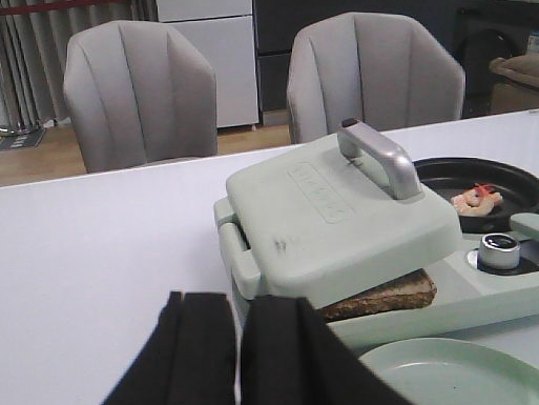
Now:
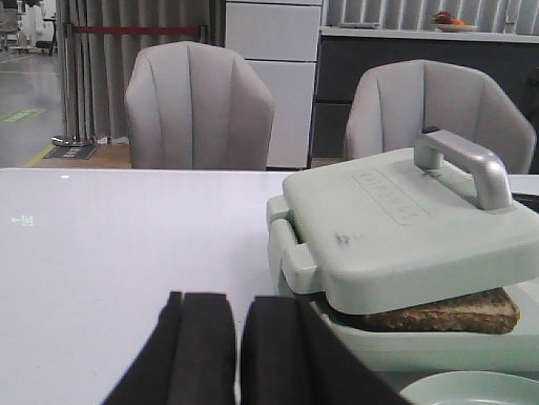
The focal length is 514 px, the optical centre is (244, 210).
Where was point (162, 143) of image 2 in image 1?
[109, 129]
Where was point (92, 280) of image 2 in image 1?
[63, 304]
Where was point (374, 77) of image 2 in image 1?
[307, 37]
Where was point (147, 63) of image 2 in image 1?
[80, 50]
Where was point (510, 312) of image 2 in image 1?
[427, 289]
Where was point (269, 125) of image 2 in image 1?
[213, 95]
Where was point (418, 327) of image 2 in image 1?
[353, 314]
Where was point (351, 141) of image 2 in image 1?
[293, 107]
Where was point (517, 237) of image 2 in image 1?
[425, 225]
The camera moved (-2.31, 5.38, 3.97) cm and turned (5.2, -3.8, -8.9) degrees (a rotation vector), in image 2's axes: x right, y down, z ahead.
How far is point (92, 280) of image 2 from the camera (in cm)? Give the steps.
Match in image 1: (63, 304)
Lens distortion: small
With the camera's turn undone = (63, 304) rotated by (-5.2, 3.8, 8.9) degrees = (82, 324)
Disparity in y = 324 - 280 = 44 px
Pixels from centre = 324 - 210 = 114 px
Depth = (focal length * move down - pixels from centre * move ahead) / disparity = (514 * 5.38 - 114 * 3.97) / 44 = (2765.32 - 452.58) / 44 = 2312.74 / 44 = 52.6 cm
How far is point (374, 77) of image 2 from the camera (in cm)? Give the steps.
Match in image 1: (307, 37)
Lens distortion: small
With the camera's turn undone = (307, 37) rotated by (-5.2, 3.8, 8.9) degrees = (362, 100)
Disparity in y = 100 - 77 = 23 px
Pixels from centre = 100 - 210 = -110 px
Depth = (focal length * move down - pixels from centre * move ahead) / disparity = (514 * 5.38 - (-110) * 3.97) / 23 = (2765.32 - (-436.7)) / 23 = 3202.02 / 23 = 139.2 cm
